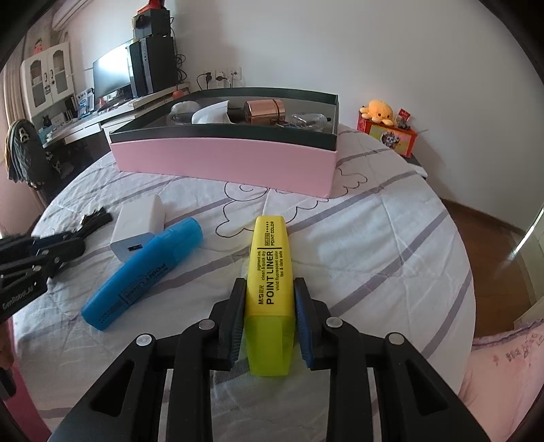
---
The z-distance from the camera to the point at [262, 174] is 18.1 cm.
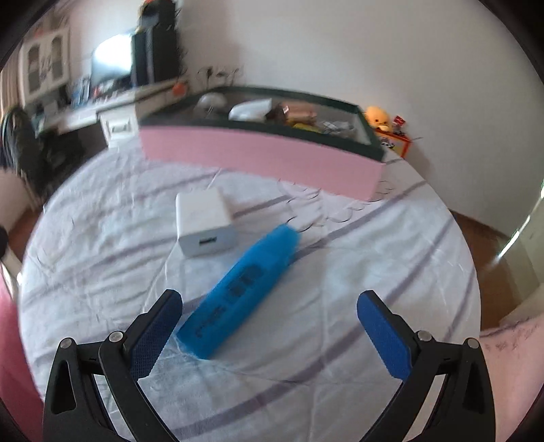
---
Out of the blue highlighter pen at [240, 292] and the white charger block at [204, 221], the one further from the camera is the white charger block.
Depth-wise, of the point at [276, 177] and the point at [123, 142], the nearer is the point at [276, 177].
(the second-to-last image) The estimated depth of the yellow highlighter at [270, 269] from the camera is 11.0 cm.
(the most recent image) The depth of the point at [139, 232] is 14.8 cm.
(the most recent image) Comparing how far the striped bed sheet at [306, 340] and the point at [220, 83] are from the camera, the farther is the point at [220, 83].
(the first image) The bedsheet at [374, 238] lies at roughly 14.3 cm from the camera.
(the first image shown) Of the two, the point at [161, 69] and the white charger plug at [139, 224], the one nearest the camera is the white charger plug at [139, 224].
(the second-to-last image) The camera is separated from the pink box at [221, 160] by 18.3 cm.
